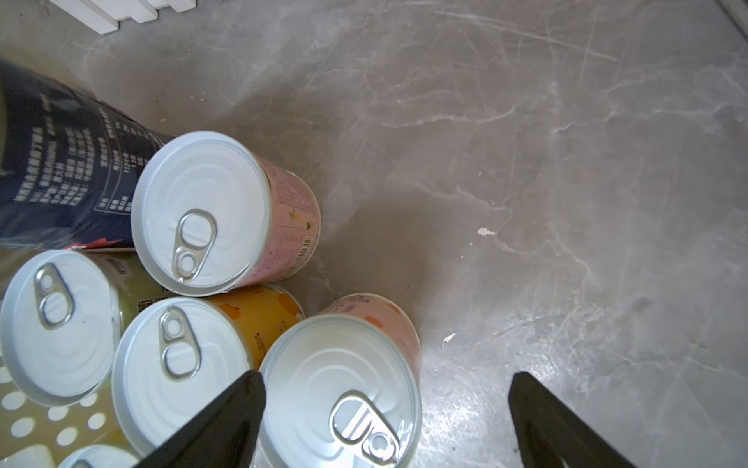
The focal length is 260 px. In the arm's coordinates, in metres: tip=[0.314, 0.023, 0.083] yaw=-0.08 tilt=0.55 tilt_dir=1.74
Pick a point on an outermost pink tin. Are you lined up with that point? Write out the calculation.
Outermost pink tin: at (340, 365)
Spot straight below the gripper: (390, 365)
Error right in the picture ≈ -0.022 m
Error up in the picture ≈ -0.001 m
Picture right, in the arm's axes = (cos(yaw), sin(yaw)) = (cos(-0.08), sin(-0.08)) = (0.997, -0.080)
Picture up, in the arm's axes = (-sin(yaw), cos(yaw)) = (0.080, 0.997)
Move = error right × picture right + error up × picture up = -0.022 × (0.997, -0.080) + (-0.001) × (0.080, 0.997) = (-0.022, 0.001) m
New position = tip + move = (0.314, 0.023) + (-0.022, 0.001) = (0.292, 0.024) m
Length of the move = √((-0.022)² + 0.001²) = 0.022 m
Lined up (within 0.02 m)? 0.022 ≥ 0.02, so no
